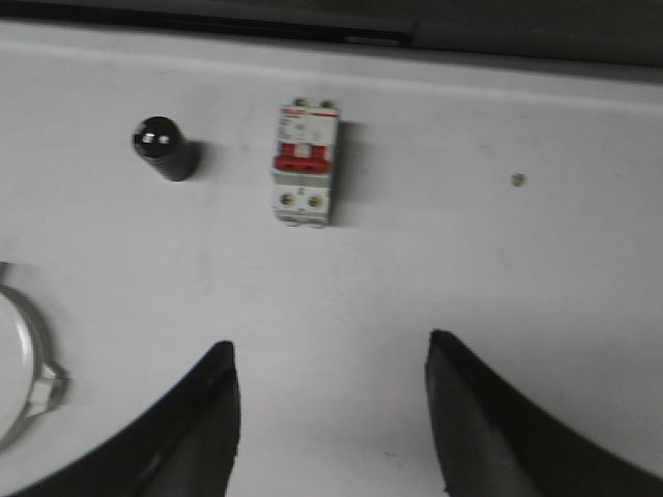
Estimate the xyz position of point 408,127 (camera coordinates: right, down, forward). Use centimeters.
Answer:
(5.9, -7.9, 37.2)

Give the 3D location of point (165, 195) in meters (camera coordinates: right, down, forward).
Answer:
(-0.116, -0.029, 0.363)

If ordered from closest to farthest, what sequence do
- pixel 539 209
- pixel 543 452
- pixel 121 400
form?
pixel 543 452 < pixel 121 400 < pixel 539 209

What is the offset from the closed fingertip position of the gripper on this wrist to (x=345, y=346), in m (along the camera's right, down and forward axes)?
(0.009, 0.042, 0.225)

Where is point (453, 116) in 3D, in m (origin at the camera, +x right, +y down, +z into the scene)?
(0.091, -0.088, 0.374)

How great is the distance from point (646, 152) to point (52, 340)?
1.417 feet

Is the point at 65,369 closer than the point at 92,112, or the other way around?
the point at 65,369

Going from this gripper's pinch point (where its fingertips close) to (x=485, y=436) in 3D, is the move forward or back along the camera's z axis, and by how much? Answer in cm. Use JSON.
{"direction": "back", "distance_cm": 3.7}

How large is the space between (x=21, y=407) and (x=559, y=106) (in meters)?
0.42

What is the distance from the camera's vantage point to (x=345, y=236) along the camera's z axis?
0.36m

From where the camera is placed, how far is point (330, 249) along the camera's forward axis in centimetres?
35.5

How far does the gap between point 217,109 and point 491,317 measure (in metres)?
0.24

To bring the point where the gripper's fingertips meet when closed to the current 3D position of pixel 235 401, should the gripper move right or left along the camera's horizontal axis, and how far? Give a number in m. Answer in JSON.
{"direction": "left", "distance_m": 0.022}

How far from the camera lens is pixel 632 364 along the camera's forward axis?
0.34 meters

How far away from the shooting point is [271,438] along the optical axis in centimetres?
33.1

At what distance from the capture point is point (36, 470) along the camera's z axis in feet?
1.07

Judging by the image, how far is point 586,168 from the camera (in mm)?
365

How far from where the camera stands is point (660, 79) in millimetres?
378

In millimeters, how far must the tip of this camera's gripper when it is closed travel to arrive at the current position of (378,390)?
232

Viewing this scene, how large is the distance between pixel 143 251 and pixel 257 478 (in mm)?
169

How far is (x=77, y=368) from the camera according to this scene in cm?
34.0

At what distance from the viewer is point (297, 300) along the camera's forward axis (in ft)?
1.14

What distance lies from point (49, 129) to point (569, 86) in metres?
0.38

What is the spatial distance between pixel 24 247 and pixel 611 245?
0.41m

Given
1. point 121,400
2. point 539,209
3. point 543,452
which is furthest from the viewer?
point 539,209

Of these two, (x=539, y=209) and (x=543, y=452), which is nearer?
(x=543, y=452)

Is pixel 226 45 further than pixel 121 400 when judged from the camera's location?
Yes
